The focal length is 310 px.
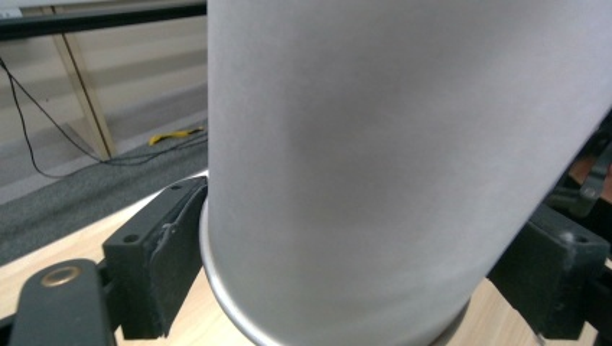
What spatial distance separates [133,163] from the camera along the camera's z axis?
4.775 ft

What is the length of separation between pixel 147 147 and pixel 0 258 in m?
0.706

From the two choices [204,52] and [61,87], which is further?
[204,52]

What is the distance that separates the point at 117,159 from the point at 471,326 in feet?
5.070

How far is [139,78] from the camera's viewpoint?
4.657ft

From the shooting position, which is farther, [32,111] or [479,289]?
[32,111]

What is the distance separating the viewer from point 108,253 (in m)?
0.063

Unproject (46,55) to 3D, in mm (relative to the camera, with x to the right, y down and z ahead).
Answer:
(-913, -415, 1093)

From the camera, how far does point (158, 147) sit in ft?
5.156

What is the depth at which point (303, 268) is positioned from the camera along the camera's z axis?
6.3 cm

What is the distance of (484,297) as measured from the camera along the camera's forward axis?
43.4 cm

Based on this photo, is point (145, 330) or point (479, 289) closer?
point (145, 330)

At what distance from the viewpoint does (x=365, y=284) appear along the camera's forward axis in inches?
2.45

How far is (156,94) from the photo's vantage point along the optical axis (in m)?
1.533

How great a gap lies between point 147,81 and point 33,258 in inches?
49.96

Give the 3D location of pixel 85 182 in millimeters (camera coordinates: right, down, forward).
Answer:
(-938, 39, 1322)

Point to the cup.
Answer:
(390,166)

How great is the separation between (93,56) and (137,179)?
0.522m
